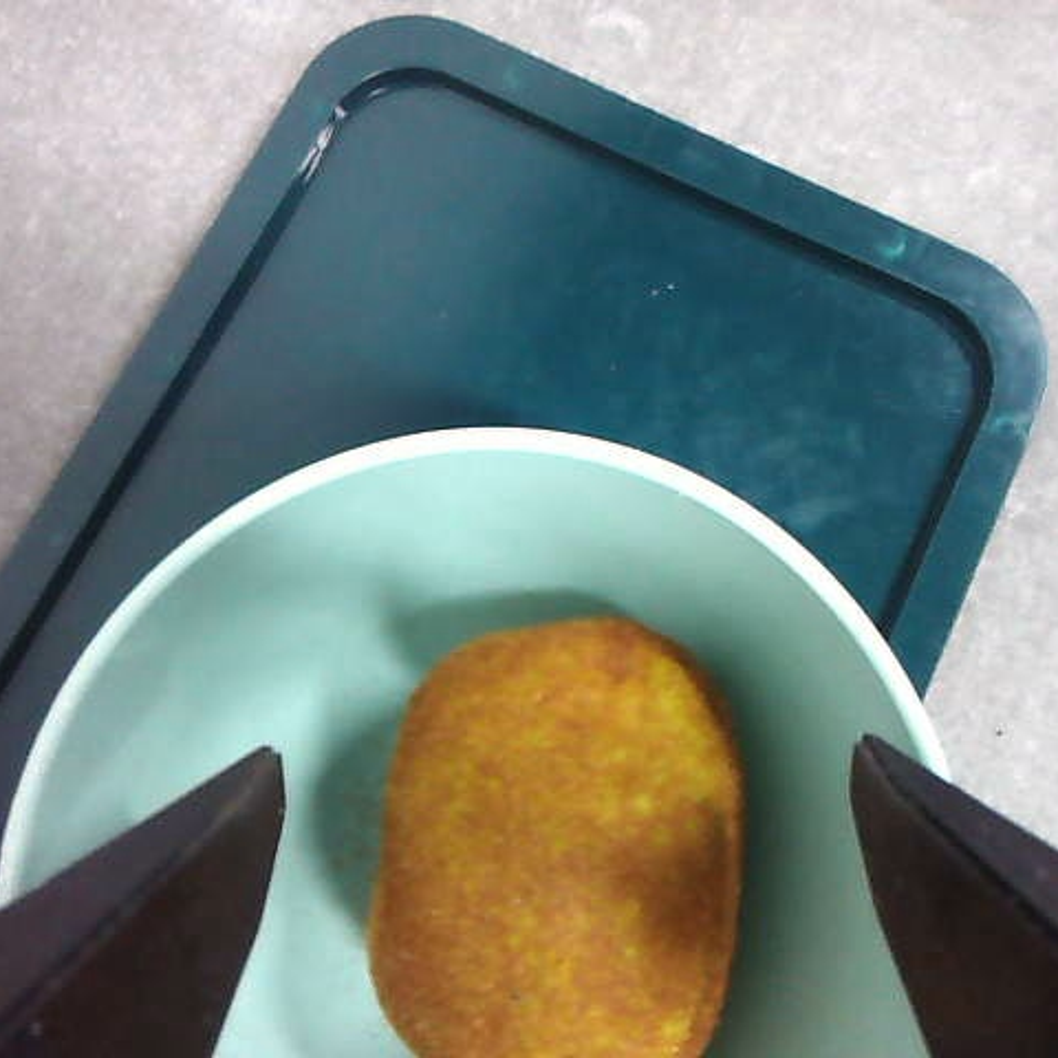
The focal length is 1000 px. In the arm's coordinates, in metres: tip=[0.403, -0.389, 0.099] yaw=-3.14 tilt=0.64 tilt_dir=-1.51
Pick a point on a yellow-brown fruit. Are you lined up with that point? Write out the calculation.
Yellow-brown fruit: pixel (560, 840)
Going straight down, the gripper lands at: (586, 778)
Error right in the picture: about -0.004 m
Error up in the picture: about -0.009 m
Picture right, in the arm's axes = (cos(yaw), sin(yaw)) = (cos(-3.14), sin(-3.14)) = (-1.000, -0.002)
Picture up, in the arm's axes = (-sin(yaw), cos(yaw)) = (0.002, -1.000)
Move = error right * picture right + error up * picture up = -0.004 * (-1.000, -0.002) + (-0.009) * (0.002, -1.000) = (0.004, 0.009) m
Target = tip + move = (0.403, -0.389) + (0.004, 0.009) = (0.407, -0.380) m
Length of the move = sqrt(0.004^2 + 0.009^2) = 0.010 m
Lined up (within 0.02 m)? 0.010 < 0.02, so yes
